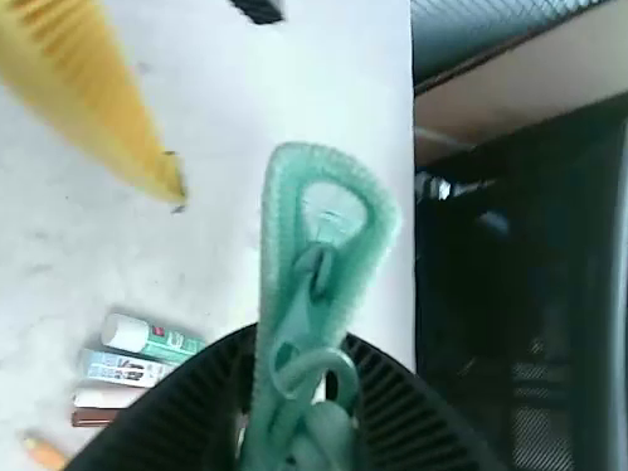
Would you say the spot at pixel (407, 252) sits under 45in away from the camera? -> yes
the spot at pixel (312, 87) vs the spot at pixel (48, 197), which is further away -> spot at pixel (312, 87)
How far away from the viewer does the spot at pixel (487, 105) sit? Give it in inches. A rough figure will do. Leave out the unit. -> 53
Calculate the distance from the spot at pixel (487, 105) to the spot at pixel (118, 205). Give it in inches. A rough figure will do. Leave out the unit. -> 45
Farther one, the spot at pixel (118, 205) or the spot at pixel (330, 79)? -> spot at pixel (330, 79)
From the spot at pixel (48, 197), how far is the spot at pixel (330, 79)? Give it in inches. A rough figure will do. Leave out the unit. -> 11
